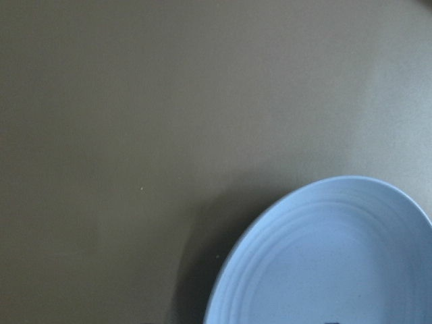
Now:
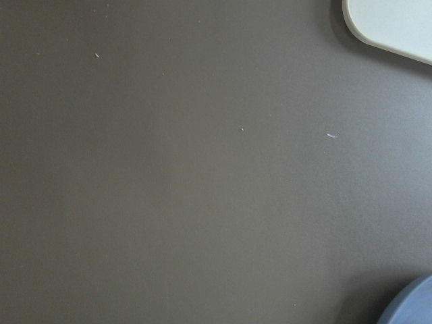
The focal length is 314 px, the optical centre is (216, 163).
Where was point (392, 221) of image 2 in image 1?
[296, 116]
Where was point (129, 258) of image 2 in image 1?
out of view
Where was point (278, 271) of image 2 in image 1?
[124, 135]
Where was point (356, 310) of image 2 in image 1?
[229, 213]
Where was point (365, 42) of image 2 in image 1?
out of view
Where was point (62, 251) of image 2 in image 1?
out of view
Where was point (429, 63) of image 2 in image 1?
out of view
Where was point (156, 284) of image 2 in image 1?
out of view
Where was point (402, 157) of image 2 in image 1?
[321, 43]
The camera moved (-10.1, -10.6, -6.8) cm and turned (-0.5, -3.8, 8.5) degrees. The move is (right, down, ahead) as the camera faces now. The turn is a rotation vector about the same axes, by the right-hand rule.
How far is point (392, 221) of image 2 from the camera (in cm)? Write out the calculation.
Same point in image 1: (296, 116)
Lens distortion: small
With the camera's turn undone = (296, 116) rotated by (0.5, 3.8, -8.5) degrees = (310, 99)
Disparity in y = 99 - 221 = -122 px
Pixels from centre = 99 - 163 = -64 px
Depth = (focal length * move down - pixels from centre * move ahead) / disparity = (314 * (-10.6) - (-64) * (-6.8)) / (-122) = (-3328.4 - 435.2) / (-122) = -3763.6 / (-122) = 30.8 cm
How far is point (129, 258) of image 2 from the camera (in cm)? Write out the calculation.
Same point in image 1: out of view, so can't triangulate
Estimated depth: about 24.0 cm
